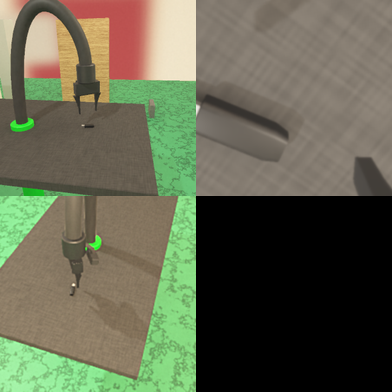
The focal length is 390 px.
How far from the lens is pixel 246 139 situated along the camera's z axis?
0.156 metres

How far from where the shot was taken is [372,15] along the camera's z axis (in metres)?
0.156

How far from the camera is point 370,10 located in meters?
0.155

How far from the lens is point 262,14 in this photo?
6.03 inches

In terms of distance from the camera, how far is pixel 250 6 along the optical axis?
152 millimetres

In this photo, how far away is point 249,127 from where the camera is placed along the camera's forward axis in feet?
0.507

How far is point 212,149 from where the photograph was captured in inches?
6.72
